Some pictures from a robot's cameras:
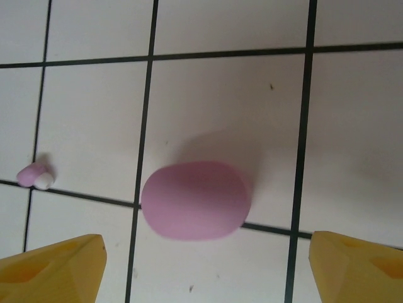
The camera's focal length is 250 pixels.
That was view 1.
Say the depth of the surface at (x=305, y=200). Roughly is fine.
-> 5 inches
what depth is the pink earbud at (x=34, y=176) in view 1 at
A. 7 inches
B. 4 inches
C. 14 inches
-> A
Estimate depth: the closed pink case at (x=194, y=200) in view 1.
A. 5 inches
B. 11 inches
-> A
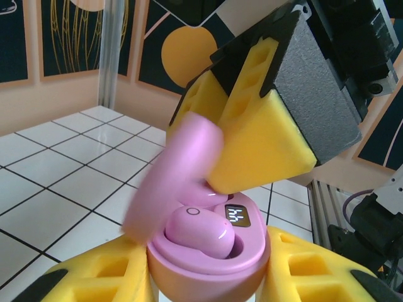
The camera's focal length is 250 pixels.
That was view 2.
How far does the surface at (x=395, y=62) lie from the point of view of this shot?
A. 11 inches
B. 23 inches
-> B
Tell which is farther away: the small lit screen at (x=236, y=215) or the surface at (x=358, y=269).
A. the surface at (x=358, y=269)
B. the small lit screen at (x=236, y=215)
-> B
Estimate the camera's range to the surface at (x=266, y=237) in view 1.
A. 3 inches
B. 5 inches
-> B
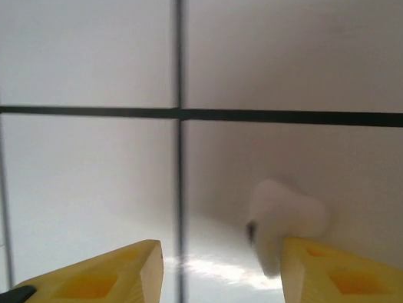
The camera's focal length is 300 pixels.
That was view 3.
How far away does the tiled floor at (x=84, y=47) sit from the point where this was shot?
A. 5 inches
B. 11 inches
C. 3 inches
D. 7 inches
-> A
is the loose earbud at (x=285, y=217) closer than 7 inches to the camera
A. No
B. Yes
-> B
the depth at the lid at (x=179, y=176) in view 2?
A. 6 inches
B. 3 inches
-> B
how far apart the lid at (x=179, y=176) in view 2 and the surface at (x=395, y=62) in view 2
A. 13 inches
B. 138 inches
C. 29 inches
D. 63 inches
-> C
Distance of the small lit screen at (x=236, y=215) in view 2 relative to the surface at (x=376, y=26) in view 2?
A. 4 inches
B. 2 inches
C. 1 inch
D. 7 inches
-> A
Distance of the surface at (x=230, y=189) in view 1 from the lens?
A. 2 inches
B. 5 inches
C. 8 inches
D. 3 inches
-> B
